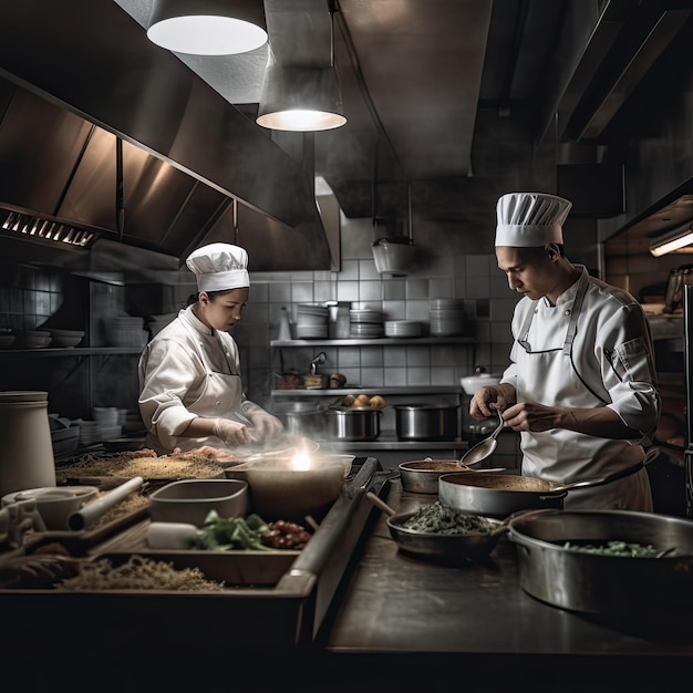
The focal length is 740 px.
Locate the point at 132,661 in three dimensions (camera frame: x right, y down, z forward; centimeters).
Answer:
(-33, 48, 113)

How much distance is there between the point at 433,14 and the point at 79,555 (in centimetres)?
208

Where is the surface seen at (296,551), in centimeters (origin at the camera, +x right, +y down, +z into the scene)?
(-9, 37, 132)

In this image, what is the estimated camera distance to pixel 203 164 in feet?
7.92

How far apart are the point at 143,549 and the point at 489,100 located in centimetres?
513

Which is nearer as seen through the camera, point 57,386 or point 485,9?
point 485,9

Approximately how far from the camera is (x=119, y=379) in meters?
4.76

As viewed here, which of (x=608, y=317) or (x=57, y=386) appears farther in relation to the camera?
(x=57, y=386)

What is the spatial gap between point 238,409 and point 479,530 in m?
2.05

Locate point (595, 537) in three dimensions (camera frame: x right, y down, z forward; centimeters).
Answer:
(49, 38, 146)

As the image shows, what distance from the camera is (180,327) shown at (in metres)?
3.18

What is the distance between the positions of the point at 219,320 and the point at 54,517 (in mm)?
1898

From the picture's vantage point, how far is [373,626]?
1.18 m

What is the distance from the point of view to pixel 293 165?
367 cm

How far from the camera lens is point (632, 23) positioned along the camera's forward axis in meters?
2.50

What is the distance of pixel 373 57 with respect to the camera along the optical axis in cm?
289

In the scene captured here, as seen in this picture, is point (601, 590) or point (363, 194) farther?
point (363, 194)

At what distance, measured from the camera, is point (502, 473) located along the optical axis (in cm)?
203

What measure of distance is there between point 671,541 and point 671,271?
3844mm

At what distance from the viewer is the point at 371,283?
5.79 metres

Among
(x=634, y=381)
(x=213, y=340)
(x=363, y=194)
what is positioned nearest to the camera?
(x=634, y=381)

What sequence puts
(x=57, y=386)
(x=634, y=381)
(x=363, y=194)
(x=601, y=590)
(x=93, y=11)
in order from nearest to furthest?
1. (x=601, y=590)
2. (x=93, y=11)
3. (x=634, y=381)
4. (x=57, y=386)
5. (x=363, y=194)

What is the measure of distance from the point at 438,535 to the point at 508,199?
4.46 feet
